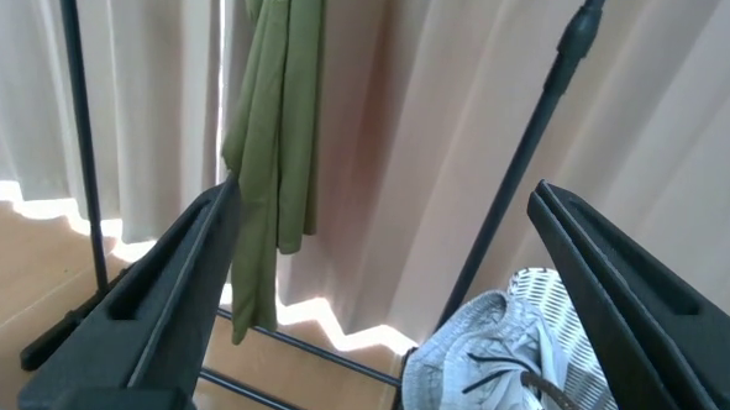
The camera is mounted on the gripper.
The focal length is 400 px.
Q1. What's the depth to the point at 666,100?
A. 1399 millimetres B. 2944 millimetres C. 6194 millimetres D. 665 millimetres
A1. D

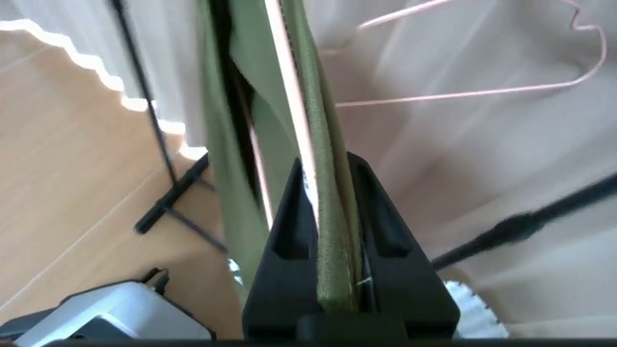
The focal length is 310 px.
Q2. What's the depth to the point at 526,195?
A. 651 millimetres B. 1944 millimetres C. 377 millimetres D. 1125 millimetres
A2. A

